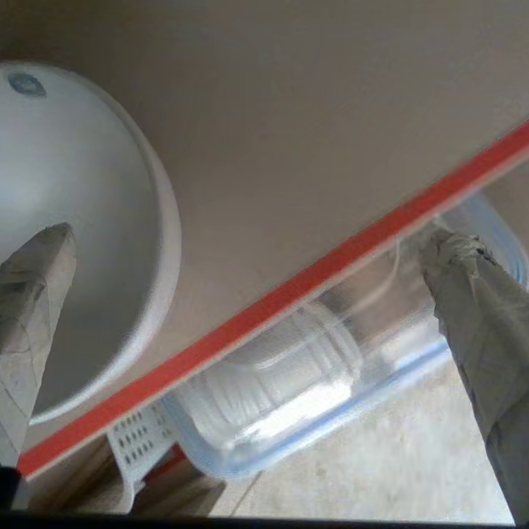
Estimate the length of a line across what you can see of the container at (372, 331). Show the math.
Real size ≈ 30.2 cm
Endpoints: (186, 453), (516, 239)
Apparent size = sqrt((516 - 186)^2 + (453 - 239)^2) = 393 px
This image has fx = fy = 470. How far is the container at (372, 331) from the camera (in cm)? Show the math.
Distance = focal length * real size / apparent size = 470 * 30.2 / 393 = 36.1 cm
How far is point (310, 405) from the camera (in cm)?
37.1
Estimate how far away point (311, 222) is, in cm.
18.9
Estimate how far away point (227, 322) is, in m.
0.192
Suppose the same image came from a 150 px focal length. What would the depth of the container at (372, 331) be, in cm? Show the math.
Distance = focal length * real size / apparent size = 150 * 30.2 / 393 = 11.5 cm
